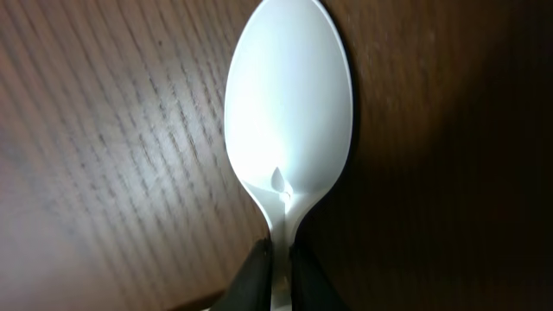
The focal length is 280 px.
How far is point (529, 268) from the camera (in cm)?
9.1
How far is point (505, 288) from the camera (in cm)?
9.5
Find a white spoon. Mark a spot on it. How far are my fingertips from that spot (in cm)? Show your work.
Where the fingertips would meet: pixel (275, 255), depth ≈ 9.5 cm
White spoon: pixel (289, 98), depth ≈ 7.9 cm
Forward = object depth − fingertip depth = 7.9 − 9.5 = -1.6 cm
Right of the fingertips ≈ 0.4 cm
Down from the fingertips ≈ -5.0 cm
Straight-line distance = √(forward² + right² + down²) = √((-1.6)² + 0.4² + (-5.0)²) = 5.3 cm
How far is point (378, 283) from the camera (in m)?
0.100
